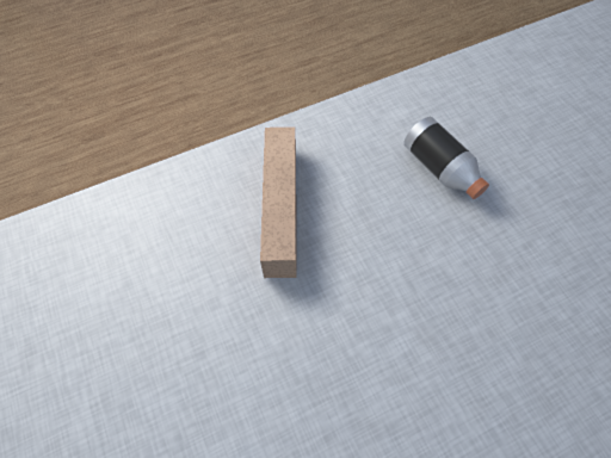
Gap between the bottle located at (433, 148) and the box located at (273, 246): 161 millimetres
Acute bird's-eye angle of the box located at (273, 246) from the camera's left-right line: 89°
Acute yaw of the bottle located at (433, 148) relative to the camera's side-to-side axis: 55°
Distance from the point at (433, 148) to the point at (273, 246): 271 millimetres
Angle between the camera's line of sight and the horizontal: 62°
